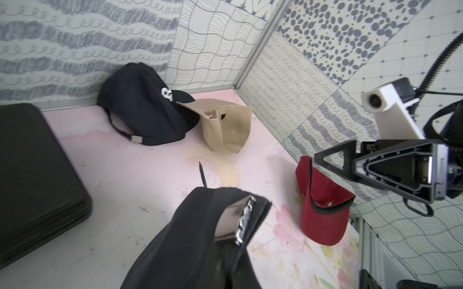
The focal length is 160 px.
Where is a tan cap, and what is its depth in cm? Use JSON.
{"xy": [225, 117], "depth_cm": 48.7}
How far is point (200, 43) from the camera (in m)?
0.49
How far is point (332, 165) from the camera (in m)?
0.27
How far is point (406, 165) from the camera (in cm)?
19.0
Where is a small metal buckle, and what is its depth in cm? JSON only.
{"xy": [137, 139], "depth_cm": 35.1}
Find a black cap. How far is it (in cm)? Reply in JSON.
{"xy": [135, 95], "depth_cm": 33.5}
